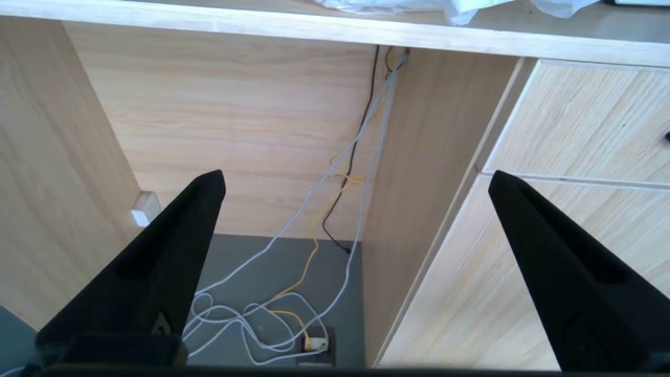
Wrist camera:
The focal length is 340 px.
### Depth to the surface at 351,241, please. Tell me briefly.
Seen from the camera, the surface at 351,241 lies at a depth of 1247 millimetres.

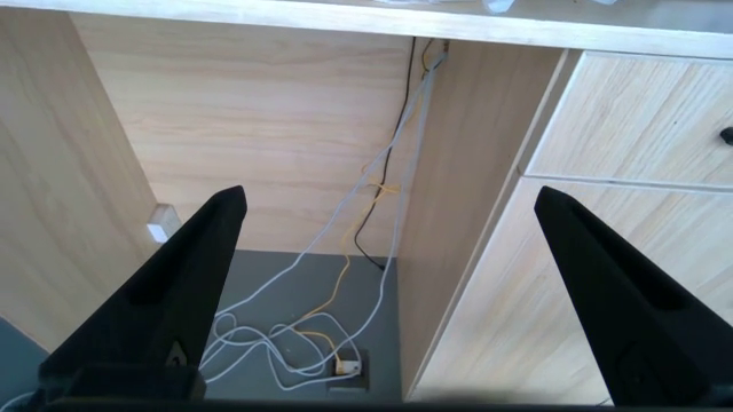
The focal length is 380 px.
### Depth to the surface at 131,189, please. Tell me briefly.
Seen from the camera, the surface at 131,189 lies at a depth of 975 millimetres.

